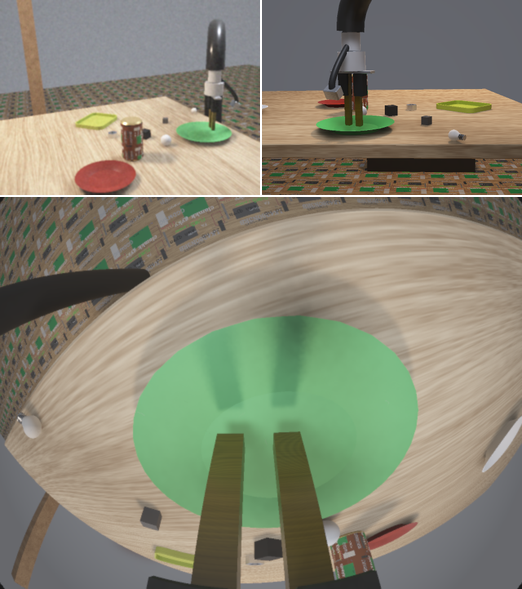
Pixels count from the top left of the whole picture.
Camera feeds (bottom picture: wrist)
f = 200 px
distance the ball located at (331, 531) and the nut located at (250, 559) approx. 209 millimetres
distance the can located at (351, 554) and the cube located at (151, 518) approx. 292 millimetres
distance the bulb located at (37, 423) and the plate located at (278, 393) approx. 233 millimetres
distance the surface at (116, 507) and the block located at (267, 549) approx. 217 millimetres
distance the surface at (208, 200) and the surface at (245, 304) approx. 815 millimetres
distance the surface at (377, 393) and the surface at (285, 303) approx. 67 millimetres
